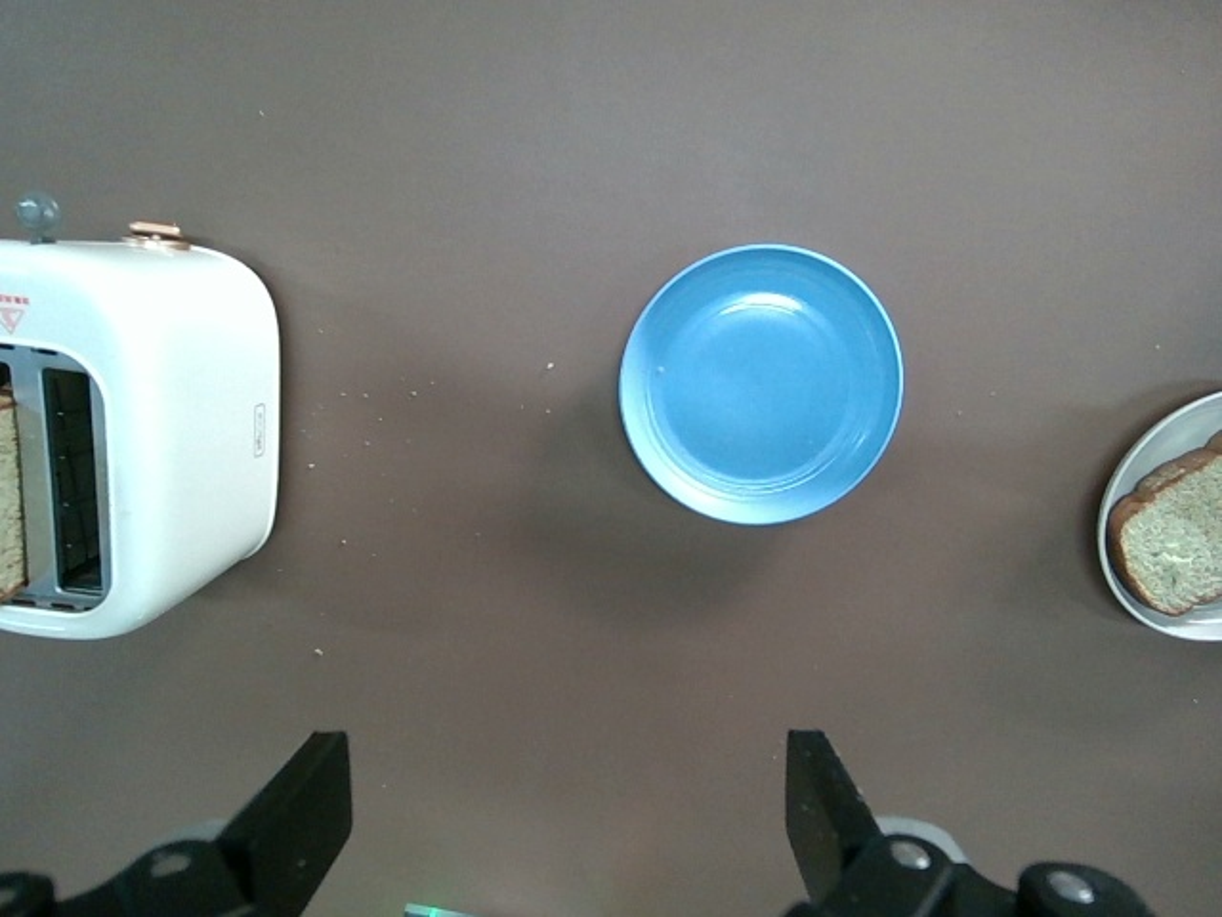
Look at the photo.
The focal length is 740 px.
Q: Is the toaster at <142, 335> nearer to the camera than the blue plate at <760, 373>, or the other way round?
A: toaster
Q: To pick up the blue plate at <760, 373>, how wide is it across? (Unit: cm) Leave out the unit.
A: 19.6
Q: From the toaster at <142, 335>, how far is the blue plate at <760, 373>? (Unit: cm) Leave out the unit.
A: 38.5
